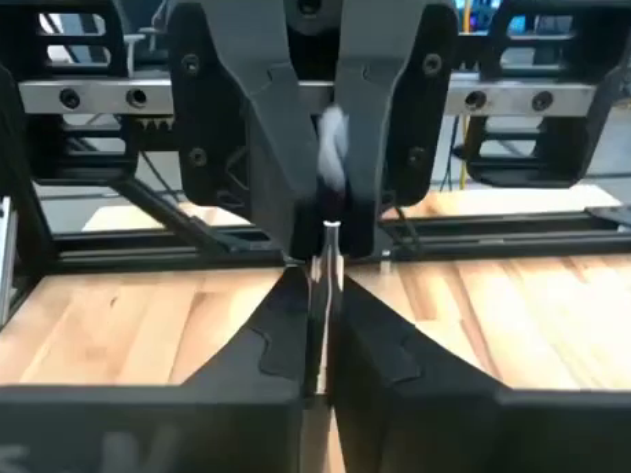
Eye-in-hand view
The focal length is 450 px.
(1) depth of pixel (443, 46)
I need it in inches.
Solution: The camera is 4.8 inches from pixel (443, 46).
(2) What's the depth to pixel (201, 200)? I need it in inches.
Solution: 5.2 inches or so.
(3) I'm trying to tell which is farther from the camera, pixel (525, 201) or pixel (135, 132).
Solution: Pixel (525, 201).
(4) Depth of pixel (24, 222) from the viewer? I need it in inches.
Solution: About 18.7 inches from the camera.
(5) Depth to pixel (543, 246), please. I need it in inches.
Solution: It's roughly 20.8 inches from the lens.
